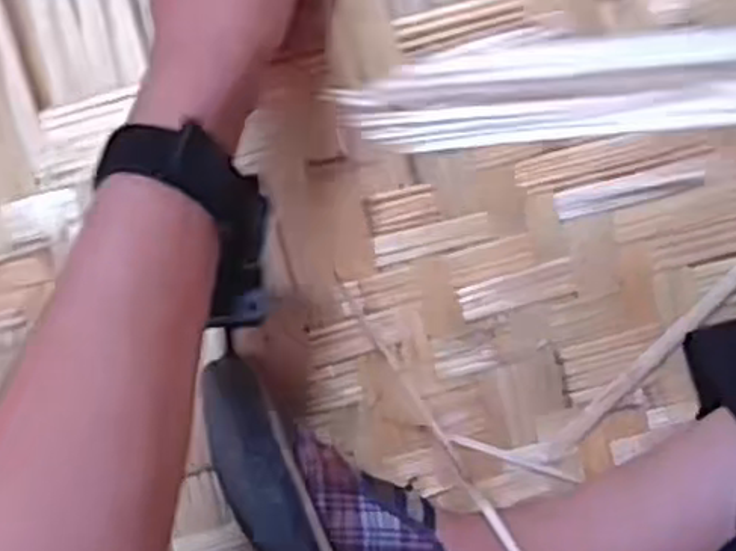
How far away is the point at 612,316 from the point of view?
535 mm

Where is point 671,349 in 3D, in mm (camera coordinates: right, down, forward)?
(167, 41, 535)

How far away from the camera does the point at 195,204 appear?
1.238 feet

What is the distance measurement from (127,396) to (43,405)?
28 mm

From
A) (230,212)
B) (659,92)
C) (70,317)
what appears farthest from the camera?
(230,212)

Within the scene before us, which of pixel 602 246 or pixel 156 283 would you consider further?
pixel 602 246

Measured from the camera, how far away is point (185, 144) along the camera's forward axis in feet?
1.206

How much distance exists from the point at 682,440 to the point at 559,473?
70 mm

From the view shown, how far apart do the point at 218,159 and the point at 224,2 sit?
63 mm

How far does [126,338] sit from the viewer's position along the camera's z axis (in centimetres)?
34.5

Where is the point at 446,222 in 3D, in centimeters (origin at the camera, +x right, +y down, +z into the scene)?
(4.2, -2.8, 52.6)

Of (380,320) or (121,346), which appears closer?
(121,346)

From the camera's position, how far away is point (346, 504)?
48.4 cm

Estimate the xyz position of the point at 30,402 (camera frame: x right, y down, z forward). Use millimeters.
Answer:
(-112, 42, 327)

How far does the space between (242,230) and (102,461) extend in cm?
12.4

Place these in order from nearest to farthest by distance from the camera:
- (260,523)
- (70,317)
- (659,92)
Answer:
1. (659,92)
2. (70,317)
3. (260,523)

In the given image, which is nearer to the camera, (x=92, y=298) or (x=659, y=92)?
(x=659, y=92)

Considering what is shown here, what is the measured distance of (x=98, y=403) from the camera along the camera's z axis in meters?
0.334

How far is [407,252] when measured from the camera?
0.531 m

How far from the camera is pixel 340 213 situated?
0.529 metres

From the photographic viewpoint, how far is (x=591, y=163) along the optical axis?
0.521 meters

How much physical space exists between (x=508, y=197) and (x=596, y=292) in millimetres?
72

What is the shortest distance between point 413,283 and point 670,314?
142 millimetres
